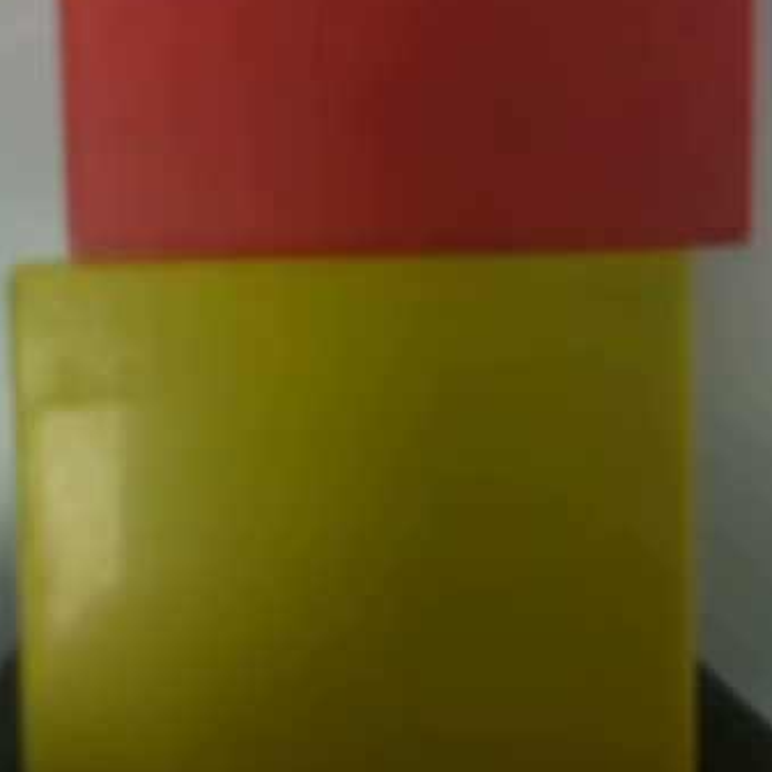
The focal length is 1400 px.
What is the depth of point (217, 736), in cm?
9.1
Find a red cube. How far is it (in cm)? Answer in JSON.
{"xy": [377, 17], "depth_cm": 8.9}
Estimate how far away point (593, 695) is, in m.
0.091
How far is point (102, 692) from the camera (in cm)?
9.1
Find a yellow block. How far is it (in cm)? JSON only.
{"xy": [357, 511], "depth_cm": 8.9}
